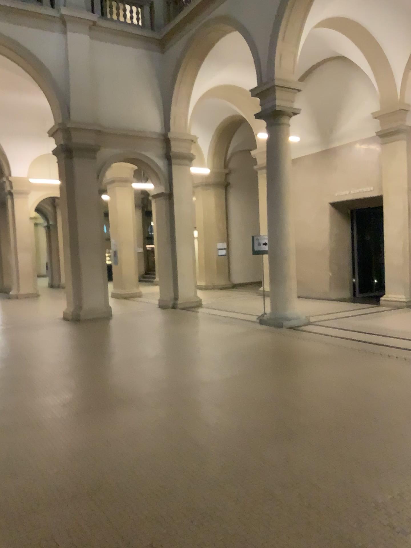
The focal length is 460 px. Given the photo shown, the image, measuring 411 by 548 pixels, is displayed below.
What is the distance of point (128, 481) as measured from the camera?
312cm

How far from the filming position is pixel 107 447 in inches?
144

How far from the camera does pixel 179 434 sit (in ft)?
12.6

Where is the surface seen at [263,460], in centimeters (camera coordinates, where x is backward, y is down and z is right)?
(-335, 141, 43)

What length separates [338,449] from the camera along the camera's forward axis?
3.48 meters

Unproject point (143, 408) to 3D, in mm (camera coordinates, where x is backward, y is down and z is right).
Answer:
(-4492, 1381, -599)

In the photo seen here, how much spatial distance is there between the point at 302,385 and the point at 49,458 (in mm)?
2661

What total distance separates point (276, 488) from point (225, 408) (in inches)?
57.1

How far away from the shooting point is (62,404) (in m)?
4.70

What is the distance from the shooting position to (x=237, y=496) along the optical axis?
2.89 m

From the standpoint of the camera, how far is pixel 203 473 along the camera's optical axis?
3.19m

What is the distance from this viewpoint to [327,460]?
3.32 meters

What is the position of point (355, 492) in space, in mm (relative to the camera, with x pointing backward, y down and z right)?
(-2885, 1412, 949)

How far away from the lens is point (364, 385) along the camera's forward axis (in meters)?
4.85
